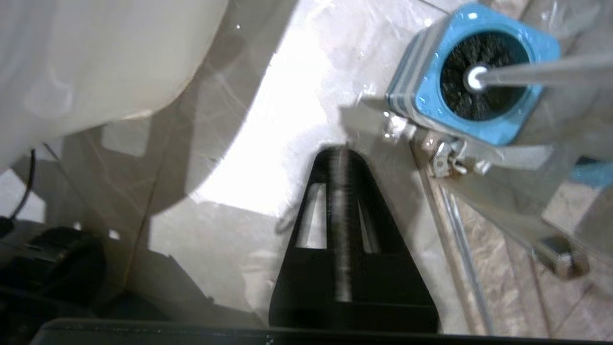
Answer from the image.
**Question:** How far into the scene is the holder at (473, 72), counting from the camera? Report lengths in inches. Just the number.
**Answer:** 10.8

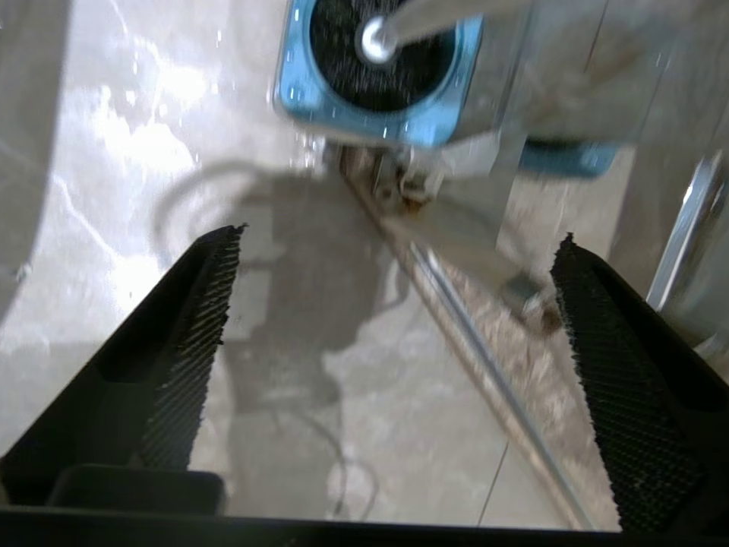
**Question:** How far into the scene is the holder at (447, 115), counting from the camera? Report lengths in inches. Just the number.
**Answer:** 10.7

